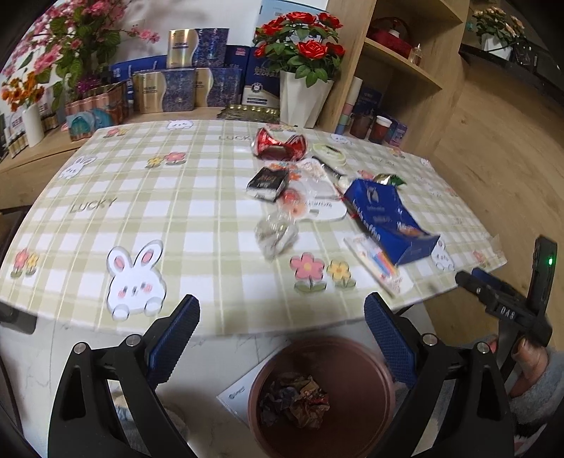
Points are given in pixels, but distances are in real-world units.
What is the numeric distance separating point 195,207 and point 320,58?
491 mm

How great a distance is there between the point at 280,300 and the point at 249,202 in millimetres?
154

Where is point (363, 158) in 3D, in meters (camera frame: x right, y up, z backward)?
(0.227, 0.206, -0.535)

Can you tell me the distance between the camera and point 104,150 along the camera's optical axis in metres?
0.347

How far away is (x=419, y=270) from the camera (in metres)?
0.287

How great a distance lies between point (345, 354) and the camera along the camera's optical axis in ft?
1.191

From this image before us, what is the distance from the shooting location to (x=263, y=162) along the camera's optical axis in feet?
1.302

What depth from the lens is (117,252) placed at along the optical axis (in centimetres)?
20.5

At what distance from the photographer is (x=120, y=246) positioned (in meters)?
0.211

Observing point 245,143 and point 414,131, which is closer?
point 245,143

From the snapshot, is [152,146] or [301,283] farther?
[152,146]

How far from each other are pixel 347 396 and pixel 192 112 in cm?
97.1

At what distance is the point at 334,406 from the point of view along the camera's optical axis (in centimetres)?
40.2

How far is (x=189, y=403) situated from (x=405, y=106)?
1392mm

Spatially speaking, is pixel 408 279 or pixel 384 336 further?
pixel 408 279

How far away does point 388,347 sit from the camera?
78 millimetres

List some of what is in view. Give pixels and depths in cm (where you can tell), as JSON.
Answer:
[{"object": "round lid", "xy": [329, 151], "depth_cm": 46.4}, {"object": "wooden shelf", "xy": [398, 70]}, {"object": "blue coffee box", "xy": [387, 218], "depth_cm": 32.2}, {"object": "black wrapper", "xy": [266, 183], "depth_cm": 31.0}, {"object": "crushed red can", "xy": [278, 144], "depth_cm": 36.7}, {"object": "brown bin", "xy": [320, 394], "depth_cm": 43.9}]

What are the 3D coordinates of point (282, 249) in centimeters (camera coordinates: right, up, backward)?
(0.2, -1.8, -26.1)
